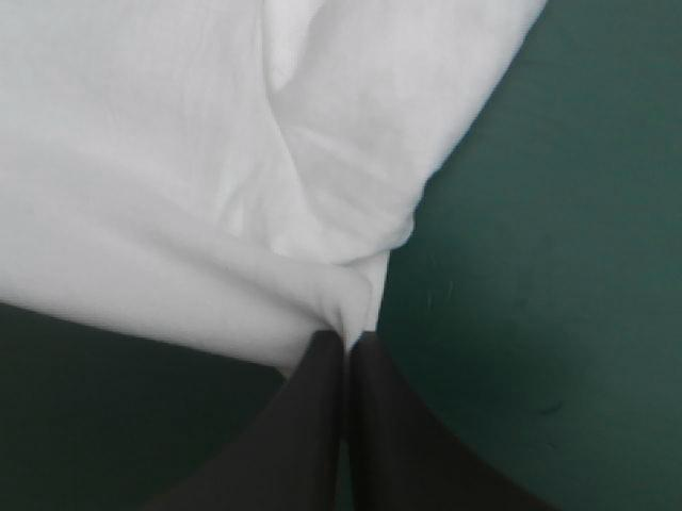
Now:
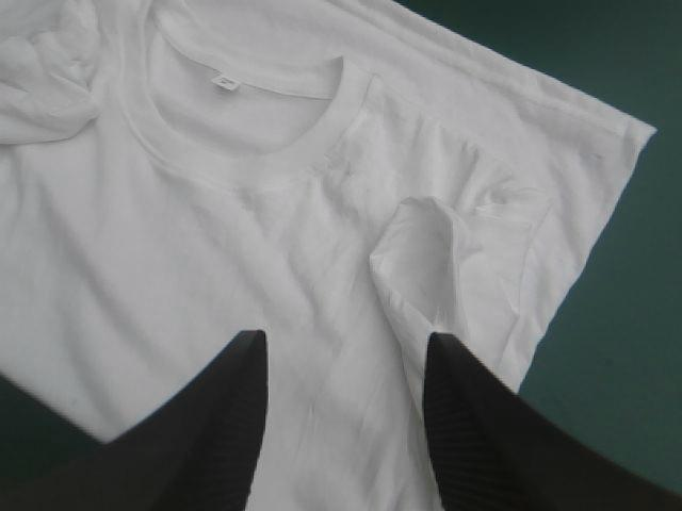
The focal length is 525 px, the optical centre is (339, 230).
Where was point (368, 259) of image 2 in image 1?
out of view
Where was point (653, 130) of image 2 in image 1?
out of view
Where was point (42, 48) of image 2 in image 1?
out of view
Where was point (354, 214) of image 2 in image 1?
out of view
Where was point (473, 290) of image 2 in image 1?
out of view
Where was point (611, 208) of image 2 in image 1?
out of view
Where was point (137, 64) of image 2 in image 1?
out of view
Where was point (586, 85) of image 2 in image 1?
out of view
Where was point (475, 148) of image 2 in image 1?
out of view
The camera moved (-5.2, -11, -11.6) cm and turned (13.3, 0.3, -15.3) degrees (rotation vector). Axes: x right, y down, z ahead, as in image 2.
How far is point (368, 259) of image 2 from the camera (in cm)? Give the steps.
Match in image 1: out of view, so can't triangulate
Estimated depth ≈ 31.4 cm
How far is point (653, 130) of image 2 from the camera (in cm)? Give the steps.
Match in image 1: out of view, so can't triangulate
Estimated depth ≈ 32.6 cm
